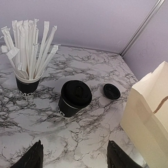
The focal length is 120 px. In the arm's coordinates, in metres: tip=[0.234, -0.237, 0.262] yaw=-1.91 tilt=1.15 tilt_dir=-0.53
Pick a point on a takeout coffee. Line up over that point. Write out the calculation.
Takeout coffee: at (75, 98)
Spot straight below the gripper: (40, 159)
Offset right in the picture ≈ 0.056 m
Offset up in the picture ≈ 0.146 m
Picture right, in the arm's axes = (cos(yaw), sin(yaw)) = (cos(-1.91), sin(-1.91)) = (-0.333, -0.943)
Picture up, in the arm's axes = (-sin(yaw), cos(yaw)) = (0.943, -0.333)
Move = offset right × picture right + offset up × picture up = 0.056 × (-0.333, -0.943) + 0.146 × (0.943, -0.333) = (0.119, -0.101) m
Goal = tip + move = (0.234, -0.237) + (0.119, -0.101) = (0.353, -0.338) m
Length of the move = √(0.119² + (-0.101)²) = 0.156 m
Lined up to begin with (within 0.02 m)? 0.156 ≥ 0.02, so no
